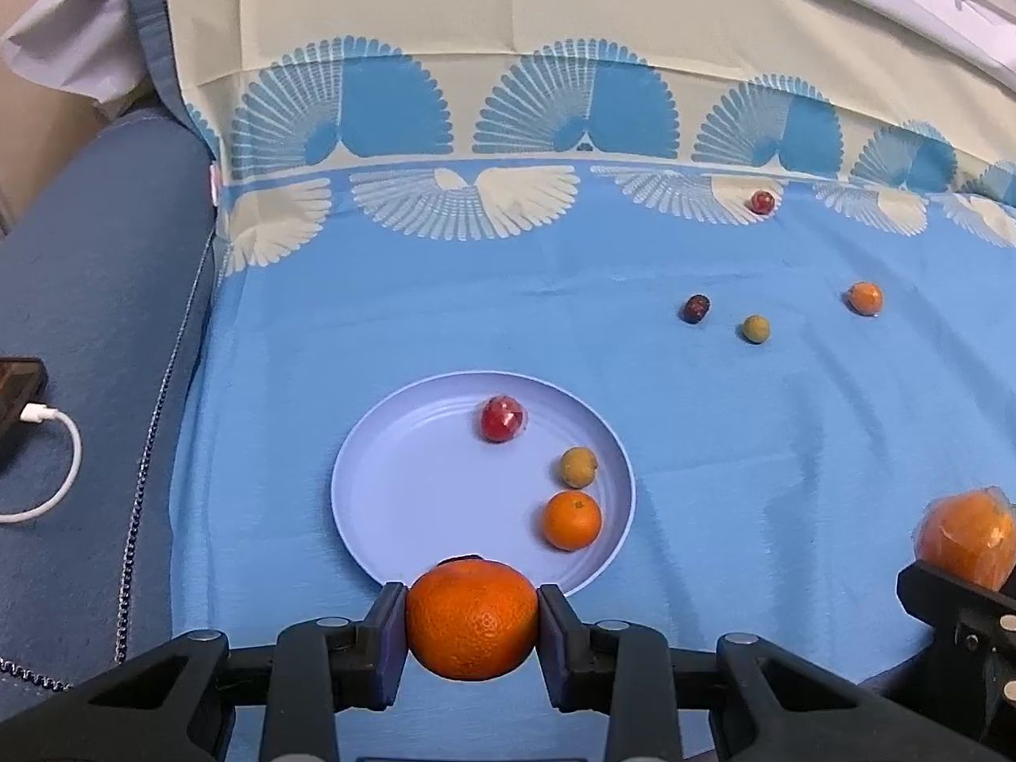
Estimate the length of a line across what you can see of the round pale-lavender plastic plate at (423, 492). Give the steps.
True size ≈ 20.0 cm
Edges: (333, 471), (633, 489)
Size in pixels = sqrt((633 - 333)^2 + (489 - 471)^2) = 301 px
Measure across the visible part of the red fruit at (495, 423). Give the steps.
True size ≈ 3.4 cm
Edges: (483, 436), (517, 402)
Size in pixels = sqrt((517 - 483)^2 + (436 - 402)^2) = 48 px
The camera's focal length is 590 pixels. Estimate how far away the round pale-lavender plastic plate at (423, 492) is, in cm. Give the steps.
Depth = focal length * true size / size in pixels = 590 * 20.0 / 301 = 39.2 cm
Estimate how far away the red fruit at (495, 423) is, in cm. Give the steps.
Depth = focal length * true size / size in pixels = 590 * 3.4 / 48 = 41.8 cm
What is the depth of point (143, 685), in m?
0.077
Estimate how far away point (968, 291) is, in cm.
56.1
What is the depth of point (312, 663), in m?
0.086
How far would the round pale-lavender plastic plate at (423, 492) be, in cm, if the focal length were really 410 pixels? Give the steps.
Depth = focal length * true size / size in pixels = 410 * 20.0 / 301 = 27.2 cm
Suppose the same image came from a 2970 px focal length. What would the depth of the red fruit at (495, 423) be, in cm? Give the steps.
Depth = focal length * true size / size in pixels = 2970 * 3.4 / 48 = 210.4 cm
